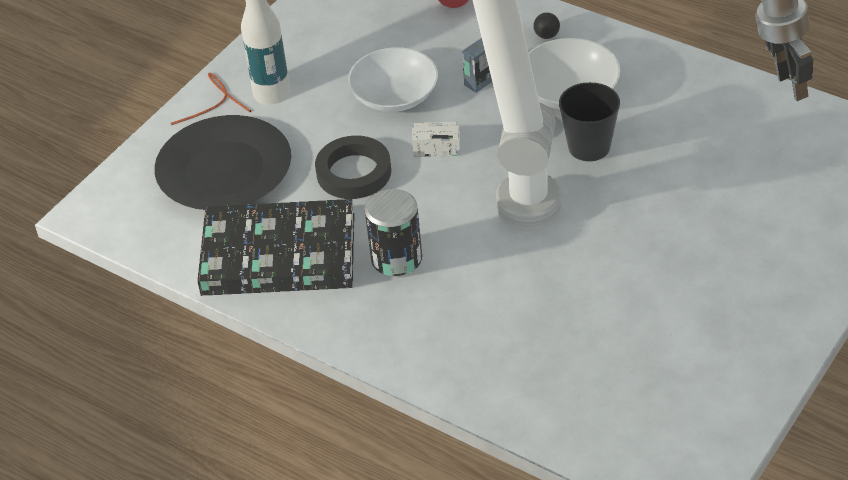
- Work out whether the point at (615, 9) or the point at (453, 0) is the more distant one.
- That's the point at (615, 9).
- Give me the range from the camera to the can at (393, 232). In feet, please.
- About 7.9 feet.
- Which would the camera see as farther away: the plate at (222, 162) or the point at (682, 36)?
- It would be the point at (682, 36).
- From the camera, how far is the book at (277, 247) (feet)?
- 8.2 feet from the camera.
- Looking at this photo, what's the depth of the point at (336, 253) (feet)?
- I'd say 8.1 feet.
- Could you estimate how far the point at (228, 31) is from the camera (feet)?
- Around 12.7 feet.
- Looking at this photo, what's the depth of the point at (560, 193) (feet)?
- I'd estimate 8.3 feet.
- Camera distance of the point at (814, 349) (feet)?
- 7.7 feet.
